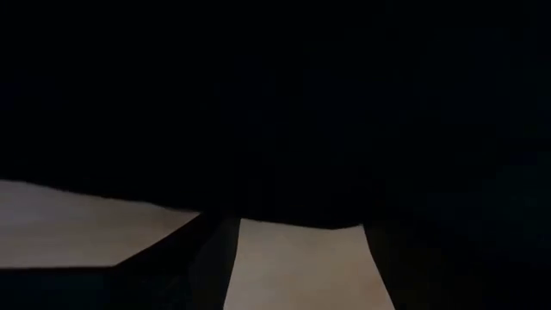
How far is the spot at (372,235) from me, looking through this camera, in cm?
=> 9.5
How far away does the spot at (169,208) sit from the point where this was shot, in cm?
=> 11.3
If you stretched a string from the spot at (372,235) straight to the spot at (333,255), how long would it be, in cm?
=> 6.8
Is the spot at (117,204) nearer to the point the photo was taken from than the spot at (333,255)?
=> Yes.
Can you tell me which is farther away, the spot at (247,288) or the spot at (69,234)?
=> spot at (247,288)
